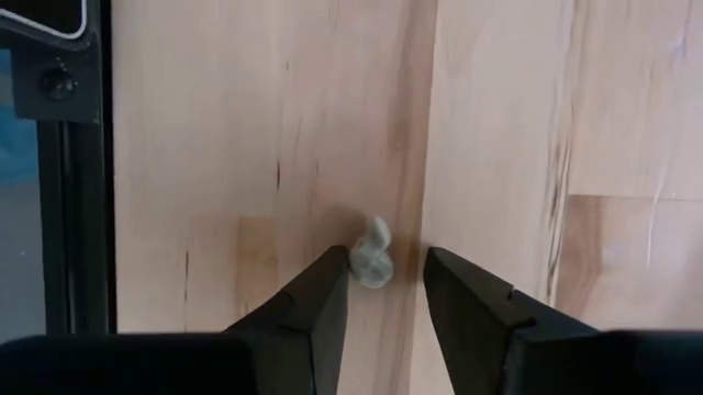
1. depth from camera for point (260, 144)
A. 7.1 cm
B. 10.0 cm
B
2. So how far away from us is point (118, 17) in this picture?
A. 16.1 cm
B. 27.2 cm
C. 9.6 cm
C
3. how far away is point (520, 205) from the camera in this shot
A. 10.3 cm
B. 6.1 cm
A
